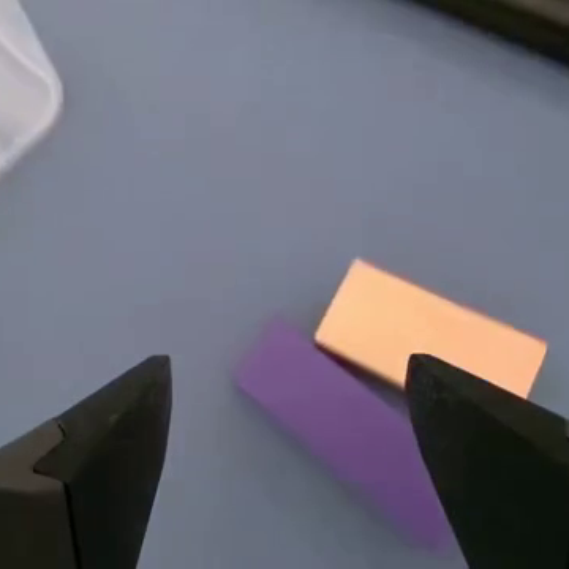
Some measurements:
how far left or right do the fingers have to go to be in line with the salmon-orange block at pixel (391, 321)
37 millimeters to the right.
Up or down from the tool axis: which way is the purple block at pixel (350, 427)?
Down.
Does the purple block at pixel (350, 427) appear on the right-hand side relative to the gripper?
Yes.
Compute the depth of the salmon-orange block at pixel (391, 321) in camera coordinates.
Approximately 157 millimeters.
